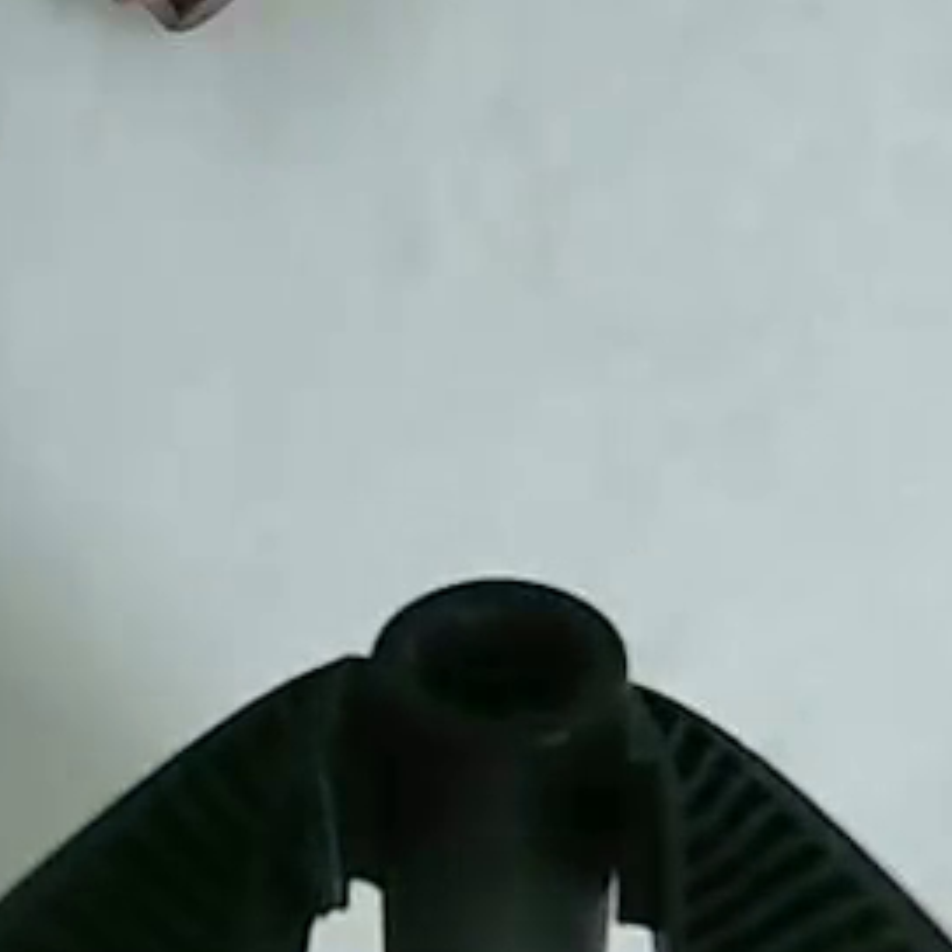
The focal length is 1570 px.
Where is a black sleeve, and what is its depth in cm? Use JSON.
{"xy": [498, 855], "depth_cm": 12.3}
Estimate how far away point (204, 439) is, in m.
0.221
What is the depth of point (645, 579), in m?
0.229
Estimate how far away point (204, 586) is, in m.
0.227
